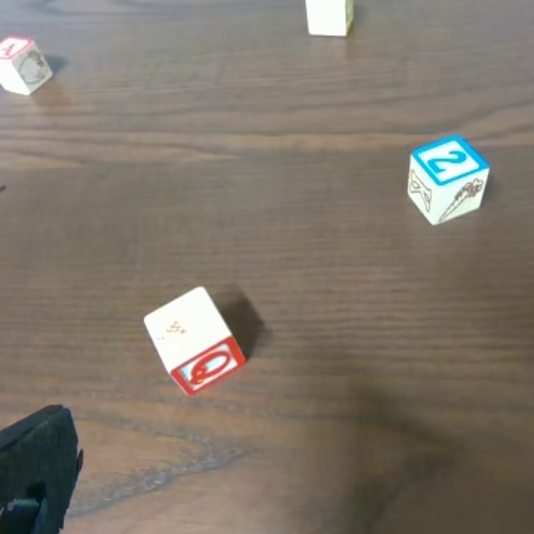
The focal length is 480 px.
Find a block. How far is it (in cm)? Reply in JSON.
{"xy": [192, 335], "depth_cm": 20.6}
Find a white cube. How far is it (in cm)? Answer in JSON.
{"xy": [448, 175], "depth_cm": 23.7}
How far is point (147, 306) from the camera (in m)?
0.250
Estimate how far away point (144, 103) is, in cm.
35.6
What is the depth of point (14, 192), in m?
0.313
